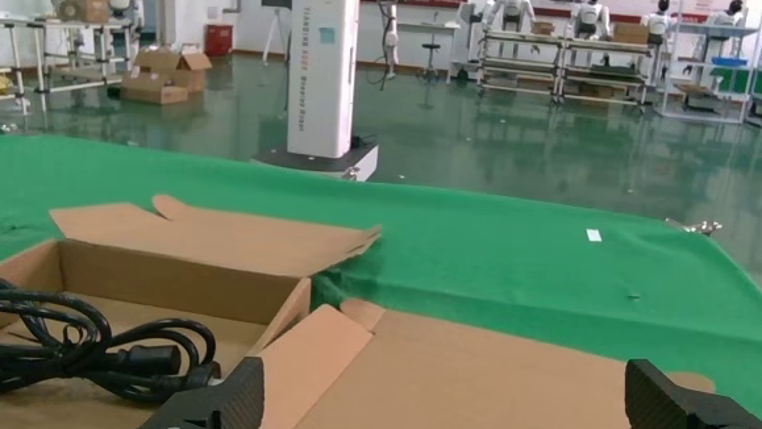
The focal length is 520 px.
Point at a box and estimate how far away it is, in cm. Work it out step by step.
Position in the image: (627, 32)
Endpoints: (613, 31), (648, 35)
Size in pixels = √((648 − 613)² + (35 − 31)²) = 35 px
True size ≈ 36.6 cm
Distance from the camera = focal length × true size / size in pixels = 520 × 36.6 / 35 = 543.8 cm
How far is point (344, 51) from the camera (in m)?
2.486
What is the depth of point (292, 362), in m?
0.352
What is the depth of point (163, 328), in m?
0.374
